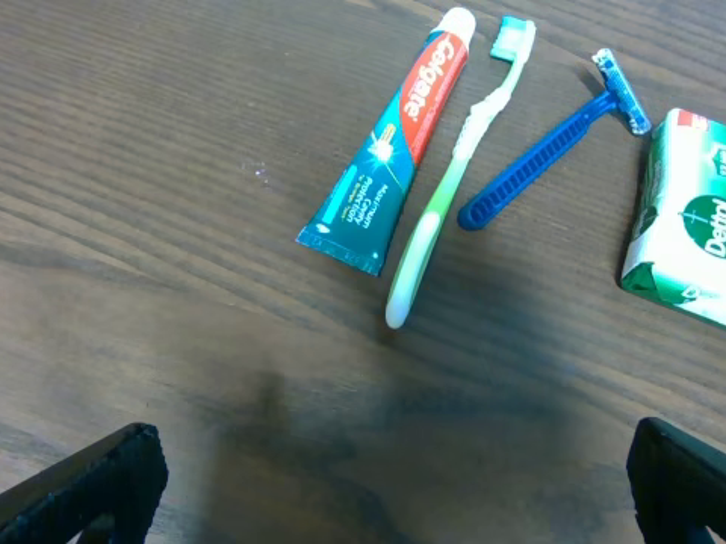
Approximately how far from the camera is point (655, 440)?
0.262ft

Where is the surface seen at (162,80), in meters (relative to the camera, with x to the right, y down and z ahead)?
(-0.093, -0.089, 0.232)

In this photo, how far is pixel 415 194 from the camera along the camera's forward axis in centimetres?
21.1

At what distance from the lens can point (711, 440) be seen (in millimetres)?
171

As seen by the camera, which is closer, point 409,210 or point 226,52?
point 409,210

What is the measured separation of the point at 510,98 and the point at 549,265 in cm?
9.2

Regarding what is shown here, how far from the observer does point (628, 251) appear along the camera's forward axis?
19.5 centimetres

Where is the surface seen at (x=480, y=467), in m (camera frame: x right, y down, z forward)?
(0.040, 0.067, 0.165)

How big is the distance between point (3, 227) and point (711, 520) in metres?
0.233

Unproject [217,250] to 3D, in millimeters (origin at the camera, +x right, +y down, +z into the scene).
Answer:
(-57, -9, 195)

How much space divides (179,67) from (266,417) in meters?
0.171

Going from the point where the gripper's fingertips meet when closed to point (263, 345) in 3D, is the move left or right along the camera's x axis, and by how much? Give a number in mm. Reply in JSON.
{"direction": "left", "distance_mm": 39}

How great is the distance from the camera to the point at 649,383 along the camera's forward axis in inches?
7.07

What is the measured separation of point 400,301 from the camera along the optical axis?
7.27 inches

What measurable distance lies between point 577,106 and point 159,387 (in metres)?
0.225

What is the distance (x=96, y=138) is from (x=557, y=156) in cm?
20.3

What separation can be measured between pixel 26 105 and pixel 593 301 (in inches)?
10.14

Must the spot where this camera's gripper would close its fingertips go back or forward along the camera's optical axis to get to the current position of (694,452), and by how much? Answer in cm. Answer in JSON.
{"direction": "back", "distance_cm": 2.4}

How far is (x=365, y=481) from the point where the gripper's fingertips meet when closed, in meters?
0.075

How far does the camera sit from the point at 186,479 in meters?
0.160

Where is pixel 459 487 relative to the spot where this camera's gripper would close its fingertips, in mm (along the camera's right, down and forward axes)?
(29, 38, 67)

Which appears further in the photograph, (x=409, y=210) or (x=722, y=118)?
(x=722, y=118)

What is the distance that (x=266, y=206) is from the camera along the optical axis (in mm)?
205

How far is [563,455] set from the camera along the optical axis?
6.59 inches
